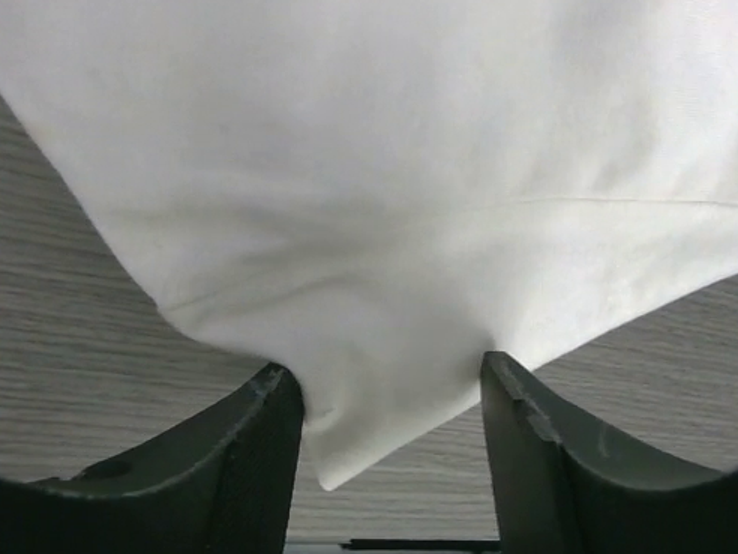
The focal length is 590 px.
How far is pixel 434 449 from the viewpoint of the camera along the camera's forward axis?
17.7cm

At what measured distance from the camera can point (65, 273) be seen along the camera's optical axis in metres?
0.130

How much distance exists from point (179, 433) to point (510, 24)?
0.104 meters

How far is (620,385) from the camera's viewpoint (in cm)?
18.7

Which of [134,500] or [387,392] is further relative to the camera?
[387,392]

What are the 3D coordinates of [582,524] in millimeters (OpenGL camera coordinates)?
(28, -33, -75)

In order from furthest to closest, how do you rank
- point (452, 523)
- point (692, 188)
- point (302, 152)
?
point (452, 523) > point (692, 188) > point (302, 152)

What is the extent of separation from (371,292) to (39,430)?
0.085 m

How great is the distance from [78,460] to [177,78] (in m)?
0.096

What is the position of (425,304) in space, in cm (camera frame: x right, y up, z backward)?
(1.4, -0.7, -14.4)

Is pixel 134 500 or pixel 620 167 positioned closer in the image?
pixel 134 500

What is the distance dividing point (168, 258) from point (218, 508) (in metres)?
0.059

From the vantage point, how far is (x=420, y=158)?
0.423 feet

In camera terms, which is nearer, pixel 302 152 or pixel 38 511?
pixel 38 511

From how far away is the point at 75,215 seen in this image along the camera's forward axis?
0.126 m

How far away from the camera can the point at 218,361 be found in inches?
5.79

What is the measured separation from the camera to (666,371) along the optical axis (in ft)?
0.622

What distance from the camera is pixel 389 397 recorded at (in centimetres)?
15.2

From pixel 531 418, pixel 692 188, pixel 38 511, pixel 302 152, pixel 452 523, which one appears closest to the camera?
pixel 38 511

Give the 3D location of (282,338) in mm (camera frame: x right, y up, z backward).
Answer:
(-20, -15, -140)

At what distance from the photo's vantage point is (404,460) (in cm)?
17.6

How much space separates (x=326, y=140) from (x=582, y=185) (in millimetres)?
63

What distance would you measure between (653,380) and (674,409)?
2.0 centimetres
